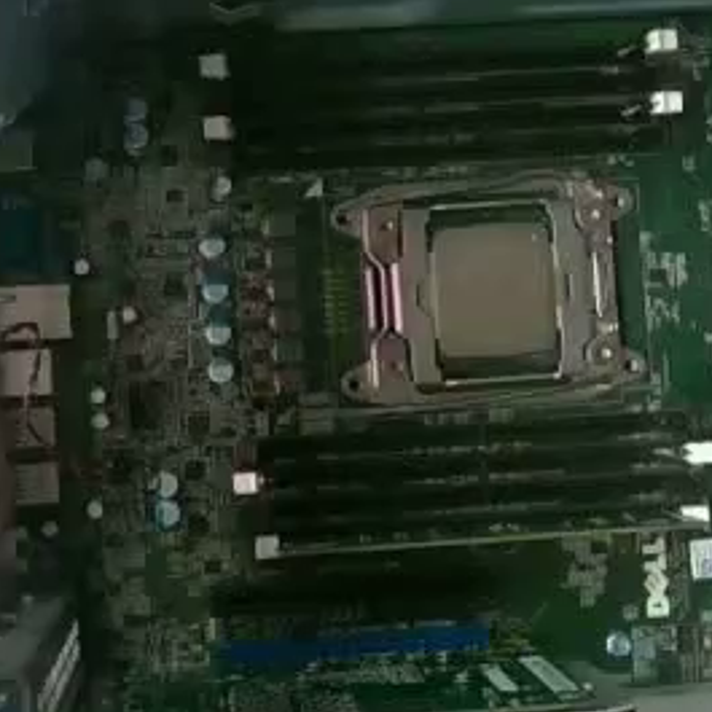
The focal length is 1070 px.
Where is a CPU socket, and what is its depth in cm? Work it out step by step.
Position in the image: (490, 302)
Opposite edges: (364, 296), (614, 283)
Size in pixels = sqrt((614 - 364)^2 + (296 - 283)^2) = 250 px
Physical size ≈ 8.4 cm
Depth = focal length * physical size / size in pixels = 1070 * 8.4 / 250 = 36.0 cm
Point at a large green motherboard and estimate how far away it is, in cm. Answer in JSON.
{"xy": [466, 398], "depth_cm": 35.4}
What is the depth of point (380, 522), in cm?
35.4
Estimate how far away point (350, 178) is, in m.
0.361
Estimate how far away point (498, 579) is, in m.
0.357
